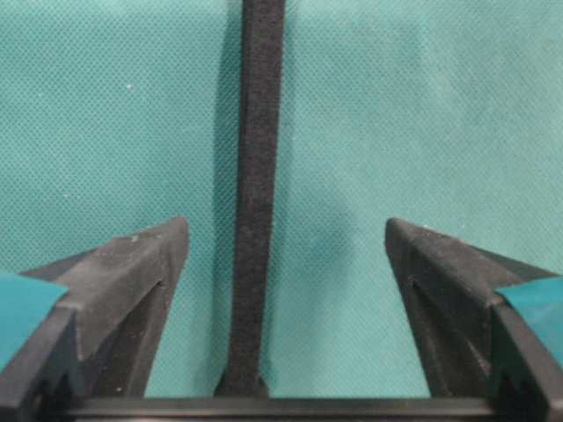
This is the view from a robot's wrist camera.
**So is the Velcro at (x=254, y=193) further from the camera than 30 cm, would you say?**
No

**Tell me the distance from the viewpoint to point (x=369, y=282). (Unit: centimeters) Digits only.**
17.9

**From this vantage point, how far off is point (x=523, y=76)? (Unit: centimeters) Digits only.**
17.6

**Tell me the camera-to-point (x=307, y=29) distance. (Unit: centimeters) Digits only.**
17.2

